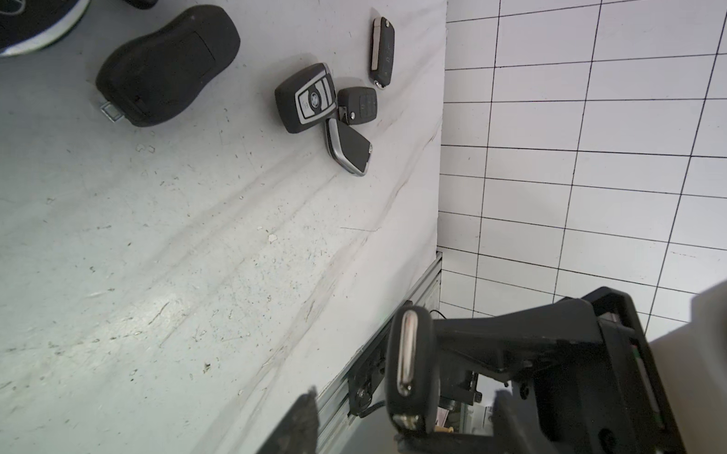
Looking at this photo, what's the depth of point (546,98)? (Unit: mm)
Roughly 544 millimeters from the viewpoint.
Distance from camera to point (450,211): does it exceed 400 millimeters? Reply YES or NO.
YES
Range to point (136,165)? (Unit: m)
I'd estimate 0.178 meters.
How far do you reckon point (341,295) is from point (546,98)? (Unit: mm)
Looks like 507 millimeters.
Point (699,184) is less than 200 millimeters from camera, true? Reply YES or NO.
NO
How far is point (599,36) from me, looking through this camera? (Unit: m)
About 0.485 meters from the camera.
